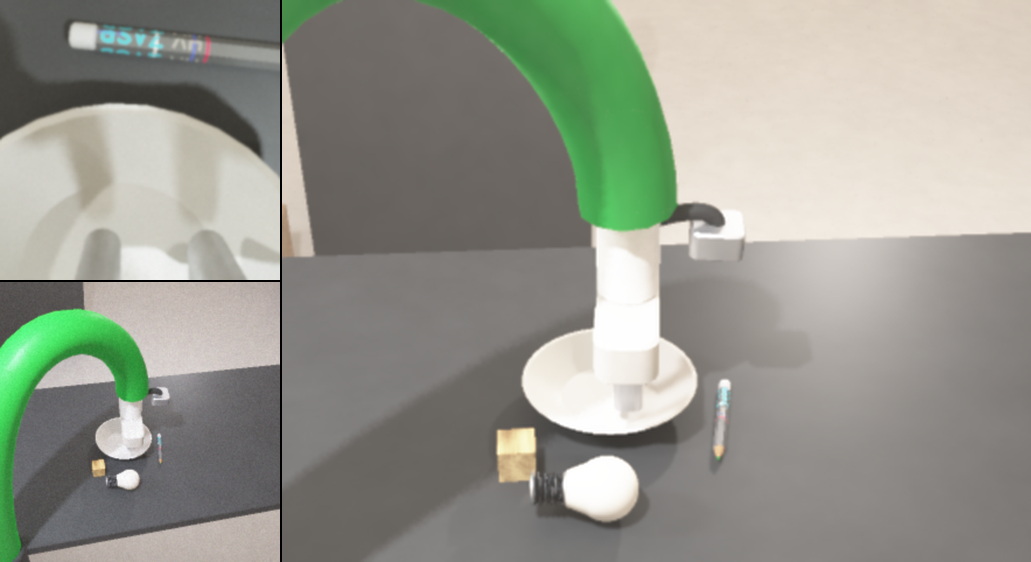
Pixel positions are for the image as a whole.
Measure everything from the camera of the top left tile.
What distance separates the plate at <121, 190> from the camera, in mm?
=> 151 millimetres
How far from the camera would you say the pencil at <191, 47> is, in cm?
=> 13.8 centimetres
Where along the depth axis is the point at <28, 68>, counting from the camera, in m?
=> 0.147 metres
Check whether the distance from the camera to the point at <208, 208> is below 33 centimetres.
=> yes
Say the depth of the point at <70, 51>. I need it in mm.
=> 146 millimetres
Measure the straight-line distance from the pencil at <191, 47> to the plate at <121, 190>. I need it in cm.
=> 6.2 centimetres
